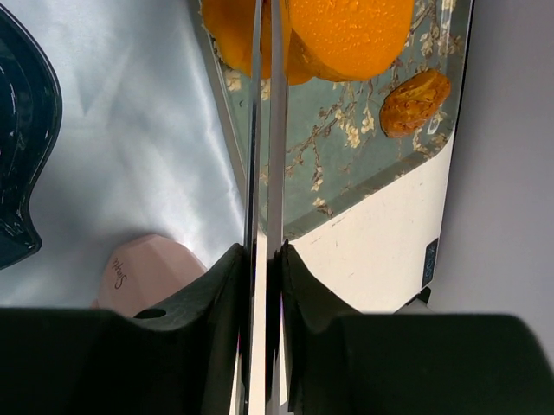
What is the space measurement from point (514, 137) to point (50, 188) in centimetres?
51.6

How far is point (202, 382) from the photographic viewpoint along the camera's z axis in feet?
0.208

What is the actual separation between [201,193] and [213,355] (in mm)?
224

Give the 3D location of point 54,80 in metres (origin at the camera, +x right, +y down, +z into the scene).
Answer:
(-0.119, -0.071, 0.180)

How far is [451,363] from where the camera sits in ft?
0.100

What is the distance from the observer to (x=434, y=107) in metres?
0.364

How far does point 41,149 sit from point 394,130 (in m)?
0.328

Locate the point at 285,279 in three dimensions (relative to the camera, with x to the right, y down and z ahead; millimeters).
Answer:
(2, 20, 101)

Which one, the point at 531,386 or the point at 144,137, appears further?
the point at 144,137

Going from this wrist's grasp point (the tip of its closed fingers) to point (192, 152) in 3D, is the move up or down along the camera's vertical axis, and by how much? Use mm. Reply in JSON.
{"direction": "up", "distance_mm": 64}

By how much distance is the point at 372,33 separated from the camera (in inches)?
7.98

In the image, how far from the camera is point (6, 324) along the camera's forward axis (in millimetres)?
33

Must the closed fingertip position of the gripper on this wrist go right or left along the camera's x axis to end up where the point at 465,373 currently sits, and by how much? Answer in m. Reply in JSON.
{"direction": "right", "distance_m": 0.023}

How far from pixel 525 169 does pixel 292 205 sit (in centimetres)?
32.7

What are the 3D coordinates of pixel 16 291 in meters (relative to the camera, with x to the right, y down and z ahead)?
(-0.183, 0.056, 0.235)

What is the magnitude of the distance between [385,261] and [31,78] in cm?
47.7

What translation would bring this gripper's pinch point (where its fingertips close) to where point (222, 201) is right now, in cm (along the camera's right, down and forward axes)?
(-4.2, -2.6, 15.0)

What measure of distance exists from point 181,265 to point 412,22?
326 millimetres

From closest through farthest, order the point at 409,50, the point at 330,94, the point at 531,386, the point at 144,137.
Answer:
the point at 531,386 → the point at 144,137 → the point at 330,94 → the point at 409,50

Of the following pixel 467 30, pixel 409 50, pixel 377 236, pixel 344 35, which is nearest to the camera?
pixel 344 35

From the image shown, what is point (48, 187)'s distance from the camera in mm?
223

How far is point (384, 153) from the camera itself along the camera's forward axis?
0.403m

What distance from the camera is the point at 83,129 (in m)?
0.221

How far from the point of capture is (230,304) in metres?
0.097

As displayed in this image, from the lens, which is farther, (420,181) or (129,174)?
(420,181)

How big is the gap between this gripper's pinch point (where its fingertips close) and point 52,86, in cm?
14.5
